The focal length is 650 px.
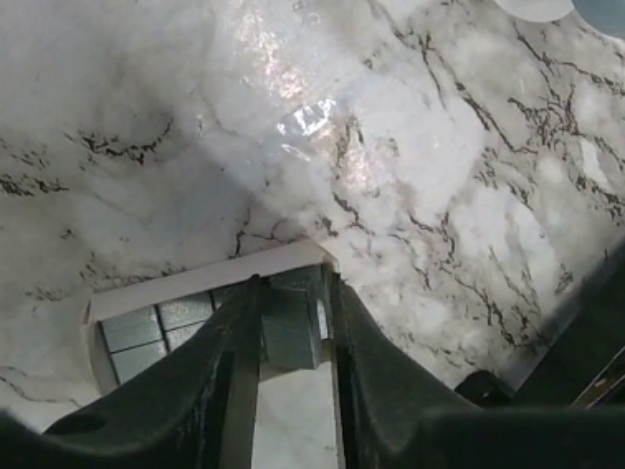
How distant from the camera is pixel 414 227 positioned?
0.562 ft

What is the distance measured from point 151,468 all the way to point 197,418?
0.023 meters

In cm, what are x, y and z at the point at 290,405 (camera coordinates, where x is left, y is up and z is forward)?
(0.6, -4.8, 18.4)

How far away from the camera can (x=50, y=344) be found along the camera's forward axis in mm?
151

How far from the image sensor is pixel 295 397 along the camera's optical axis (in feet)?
0.600

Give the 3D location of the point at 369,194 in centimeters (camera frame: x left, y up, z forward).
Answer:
(-1.4, 1.0, 16.2)

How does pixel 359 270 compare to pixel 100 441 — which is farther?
pixel 359 270

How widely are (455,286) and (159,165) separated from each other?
9.1 centimetres

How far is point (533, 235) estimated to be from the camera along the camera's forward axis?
18.7 cm

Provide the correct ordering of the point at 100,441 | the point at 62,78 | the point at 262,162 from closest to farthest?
the point at 100,441
the point at 62,78
the point at 262,162

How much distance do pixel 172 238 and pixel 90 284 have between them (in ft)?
0.070

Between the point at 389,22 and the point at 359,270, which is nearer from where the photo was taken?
the point at 389,22

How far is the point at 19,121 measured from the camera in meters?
0.128

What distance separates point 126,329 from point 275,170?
0.049 meters

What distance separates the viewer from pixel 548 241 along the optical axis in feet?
0.622

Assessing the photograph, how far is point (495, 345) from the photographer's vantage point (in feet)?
0.659

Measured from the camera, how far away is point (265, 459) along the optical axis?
19.0 centimetres

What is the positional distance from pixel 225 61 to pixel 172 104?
0.047 feet

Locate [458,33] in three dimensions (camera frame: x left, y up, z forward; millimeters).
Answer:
(-34, 47, 151)

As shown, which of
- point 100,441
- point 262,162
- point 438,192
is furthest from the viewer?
point 438,192

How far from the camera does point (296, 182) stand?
0.505 feet
